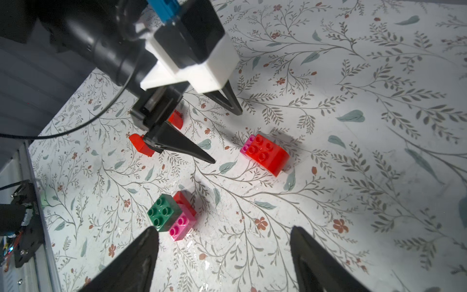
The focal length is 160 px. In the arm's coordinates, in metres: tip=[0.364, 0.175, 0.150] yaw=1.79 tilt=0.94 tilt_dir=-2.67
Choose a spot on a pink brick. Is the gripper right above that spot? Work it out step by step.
Pink brick: at (250, 140)
Going straight down, the gripper lands at: (261, 230)
Gap right in the picture ≈ -0.004 m
Gap up in the picture ≈ 0.112 m
Picture right, in the arm's axes = (cos(yaw), sin(yaw)) = (cos(1.79), sin(1.79)) = (-0.217, 0.976)
Picture up, in the arm's axes = (-sin(yaw), cos(yaw)) = (-0.976, -0.217)
Move = gap right × picture right + gap up × picture up = -0.004 × (-0.217, 0.976) + 0.112 × (-0.976, -0.217) = (-0.108, -0.028) m
Target = tip + move = (0.364, 0.175) + (-0.108, -0.028) = (0.256, 0.147) m
Length of the move = √((-0.108)² + (-0.028)²) = 0.112 m
Lined up (within 0.02 m)? 0.112 ≥ 0.02, so no
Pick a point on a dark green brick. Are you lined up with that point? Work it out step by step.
Dark green brick: at (164, 212)
Going straight down, the gripper lands at: (261, 230)
Gap right in the picture ≈ -0.114 m
Gap up in the picture ≈ 0.018 m
Picture right, in the arm's axes = (cos(yaw), sin(yaw)) = (cos(1.79), sin(1.79)) = (-0.217, 0.976)
Picture up, in the arm's axes = (-sin(yaw), cos(yaw)) = (-0.976, -0.217)
Move = gap right × picture right + gap up × picture up = -0.114 × (-0.217, 0.976) + 0.018 × (-0.976, -0.217) = (0.007, -0.115) m
Target = tip + move = (0.364, 0.175) + (0.007, -0.115) = (0.371, 0.060) m
Length of the move = √(0.007² + (-0.115)²) = 0.115 m
Lined up (within 0.02 m)? 0.115 ≥ 0.02, so no
